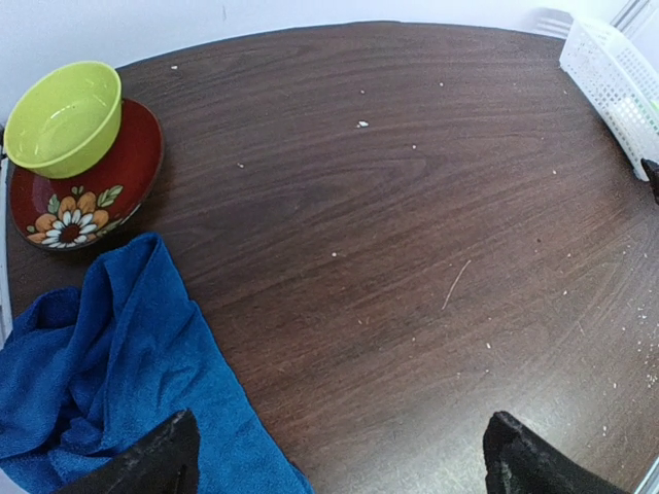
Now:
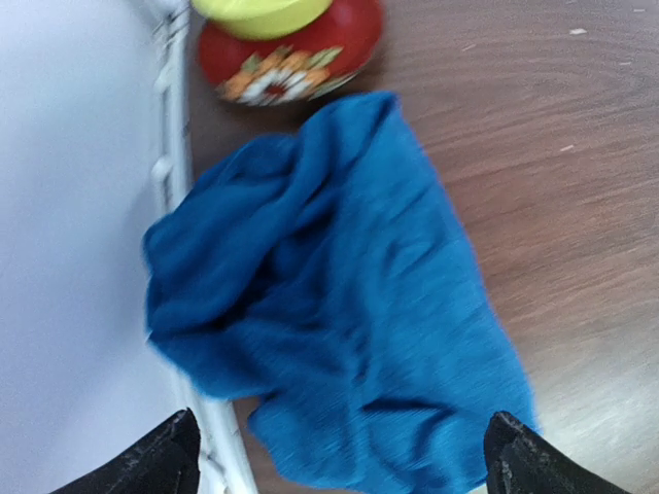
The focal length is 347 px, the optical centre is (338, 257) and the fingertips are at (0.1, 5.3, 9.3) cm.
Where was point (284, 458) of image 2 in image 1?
out of view
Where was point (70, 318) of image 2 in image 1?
out of view
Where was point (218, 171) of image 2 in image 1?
[24, 320]
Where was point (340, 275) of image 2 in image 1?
[115, 409]
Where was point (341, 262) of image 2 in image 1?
[115, 398]
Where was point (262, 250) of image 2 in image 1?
[60, 390]
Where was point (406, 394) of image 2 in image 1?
out of view
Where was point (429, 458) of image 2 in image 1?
out of view
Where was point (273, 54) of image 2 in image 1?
[68, 196]
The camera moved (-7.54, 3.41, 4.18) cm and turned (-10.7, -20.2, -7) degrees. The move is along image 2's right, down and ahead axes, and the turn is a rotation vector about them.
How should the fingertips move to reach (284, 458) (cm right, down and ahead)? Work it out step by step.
Match in image 1: out of view, so can't triangulate
Depth by eye: about 16.2 cm
Right of the camera: about -2.9 cm
Down from the camera: about 10.7 cm
From the fingertips = (right, down, depth) - fingertips = (-2.9, 10.7, 16.2) - (0.1, 5.3, 9.3) = (-3.0, 5.4, 6.9) cm
Between the fingers? no
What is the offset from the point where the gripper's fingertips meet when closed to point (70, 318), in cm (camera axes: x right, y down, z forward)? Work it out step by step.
Match in image 1: out of view, so can't triangulate
Depth by eye: about 15.7 cm
Right of the camera: about -15.5 cm
Down from the camera: about 3.5 cm
From the fingertips = (right, down, depth) - fingertips = (-15.5, 3.5, 15.7) - (0.1, 5.3, 9.3) = (-15.6, -1.8, 6.4) cm
Between the fingers? no
